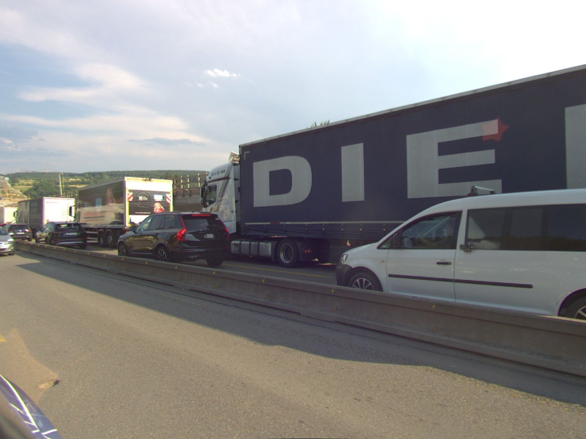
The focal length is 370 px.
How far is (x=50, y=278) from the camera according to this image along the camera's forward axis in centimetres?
1030

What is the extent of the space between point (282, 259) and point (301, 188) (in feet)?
7.43

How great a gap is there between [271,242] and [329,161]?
3387mm

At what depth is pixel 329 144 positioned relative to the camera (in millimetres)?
10039

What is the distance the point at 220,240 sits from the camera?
1057 cm

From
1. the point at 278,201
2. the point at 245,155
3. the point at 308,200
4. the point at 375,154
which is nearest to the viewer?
the point at 375,154

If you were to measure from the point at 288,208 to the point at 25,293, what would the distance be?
261 inches

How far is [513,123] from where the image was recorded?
6932mm

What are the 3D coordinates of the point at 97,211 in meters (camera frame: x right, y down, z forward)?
(-11.83, -0.48, 22.75)

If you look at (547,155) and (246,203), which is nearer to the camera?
(547,155)

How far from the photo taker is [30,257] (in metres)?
17.6

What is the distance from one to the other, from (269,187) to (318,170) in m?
2.11

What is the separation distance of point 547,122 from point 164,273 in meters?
8.57

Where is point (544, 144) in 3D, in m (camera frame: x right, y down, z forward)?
(4.66, -1.35, 6.57)

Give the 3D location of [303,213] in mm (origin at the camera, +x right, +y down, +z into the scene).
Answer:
(307, -171, 10671)

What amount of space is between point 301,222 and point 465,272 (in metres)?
6.41

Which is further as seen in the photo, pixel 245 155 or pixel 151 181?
pixel 151 181

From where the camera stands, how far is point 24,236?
3032 centimetres

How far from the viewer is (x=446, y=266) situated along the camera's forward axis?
4.85 meters

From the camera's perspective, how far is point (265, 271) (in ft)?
35.0

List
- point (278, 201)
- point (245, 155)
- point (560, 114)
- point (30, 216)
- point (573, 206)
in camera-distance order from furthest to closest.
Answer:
point (30, 216) → point (245, 155) → point (278, 201) → point (560, 114) → point (573, 206)

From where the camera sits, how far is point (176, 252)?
10.3 m

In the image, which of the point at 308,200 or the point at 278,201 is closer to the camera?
the point at 308,200
